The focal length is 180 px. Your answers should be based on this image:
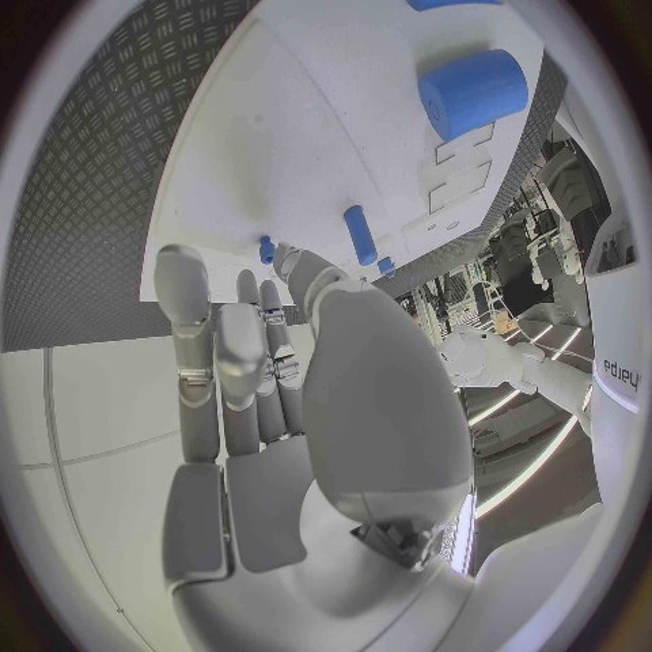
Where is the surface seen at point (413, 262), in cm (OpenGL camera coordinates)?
(20.6, 10.9, -36.0)

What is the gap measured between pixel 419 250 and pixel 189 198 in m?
0.33

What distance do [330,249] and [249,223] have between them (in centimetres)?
9.9

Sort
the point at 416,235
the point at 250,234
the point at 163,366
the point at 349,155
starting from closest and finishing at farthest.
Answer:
the point at 349,155, the point at 250,234, the point at 416,235, the point at 163,366

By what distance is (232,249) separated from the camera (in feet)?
0.44

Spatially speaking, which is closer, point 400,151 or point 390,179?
point 400,151

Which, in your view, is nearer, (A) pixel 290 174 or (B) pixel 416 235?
(A) pixel 290 174

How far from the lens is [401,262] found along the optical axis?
1.073ft

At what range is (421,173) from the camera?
0.407 ft

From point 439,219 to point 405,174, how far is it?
11.5 centimetres

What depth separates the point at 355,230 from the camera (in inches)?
5.23

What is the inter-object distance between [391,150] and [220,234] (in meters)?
0.13

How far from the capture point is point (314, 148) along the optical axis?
0.08 metres

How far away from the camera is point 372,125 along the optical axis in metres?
0.08

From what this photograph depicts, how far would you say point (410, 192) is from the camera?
0.482 feet

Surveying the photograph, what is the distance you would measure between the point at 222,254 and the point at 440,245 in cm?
36.1

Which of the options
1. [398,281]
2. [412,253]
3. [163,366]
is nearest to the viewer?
[412,253]

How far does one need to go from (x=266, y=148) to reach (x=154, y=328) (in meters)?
0.33

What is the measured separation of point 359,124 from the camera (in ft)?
0.27

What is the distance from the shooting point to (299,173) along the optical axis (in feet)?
0.31

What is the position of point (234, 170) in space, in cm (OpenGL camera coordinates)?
(-4.4, 6.5, -7.6)

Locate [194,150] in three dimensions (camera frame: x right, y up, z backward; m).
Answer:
(-0.056, 0.063, -0.056)

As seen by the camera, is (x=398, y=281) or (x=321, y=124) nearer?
(x=321, y=124)
